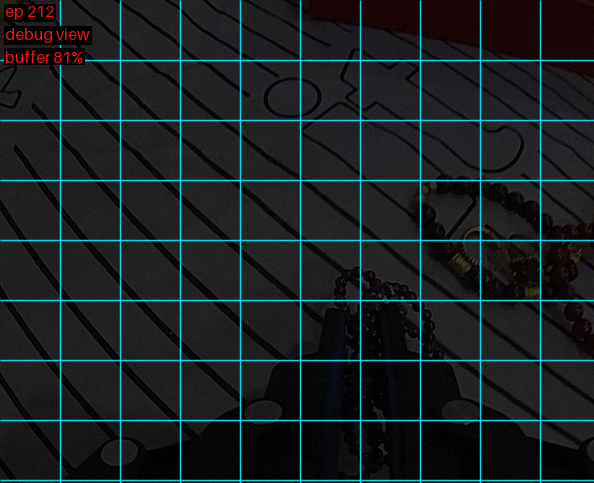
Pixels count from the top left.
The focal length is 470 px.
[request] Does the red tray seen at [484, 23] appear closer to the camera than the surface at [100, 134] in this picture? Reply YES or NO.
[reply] NO
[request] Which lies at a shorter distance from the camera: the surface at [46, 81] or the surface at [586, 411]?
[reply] The surface at [586, 411]
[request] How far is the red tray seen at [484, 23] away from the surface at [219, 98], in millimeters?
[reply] About 147 mm
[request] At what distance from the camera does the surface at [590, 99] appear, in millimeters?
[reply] About 227 mm
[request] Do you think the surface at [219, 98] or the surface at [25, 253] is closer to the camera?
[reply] The surface at [25, 253]
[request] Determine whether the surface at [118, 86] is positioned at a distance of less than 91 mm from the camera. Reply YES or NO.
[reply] NO
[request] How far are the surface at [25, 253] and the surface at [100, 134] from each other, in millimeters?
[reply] About 59 mm
